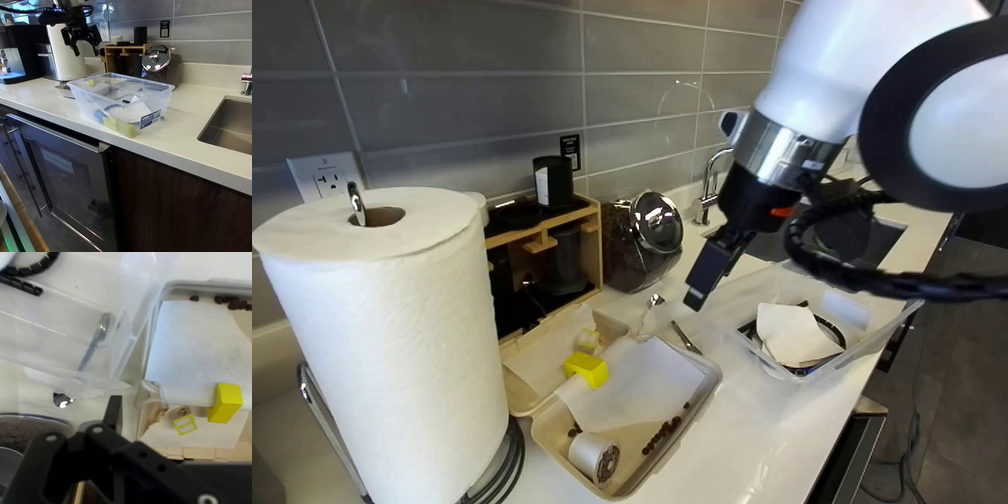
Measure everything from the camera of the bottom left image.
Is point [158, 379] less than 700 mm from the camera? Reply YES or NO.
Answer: YES
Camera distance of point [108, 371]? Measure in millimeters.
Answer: 370 mm
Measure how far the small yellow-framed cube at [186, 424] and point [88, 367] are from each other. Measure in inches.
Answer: 7.1 in
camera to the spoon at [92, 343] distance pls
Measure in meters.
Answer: 0.344 m
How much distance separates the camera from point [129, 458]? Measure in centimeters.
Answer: 8.8 cm
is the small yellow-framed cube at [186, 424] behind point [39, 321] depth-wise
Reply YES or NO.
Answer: YES
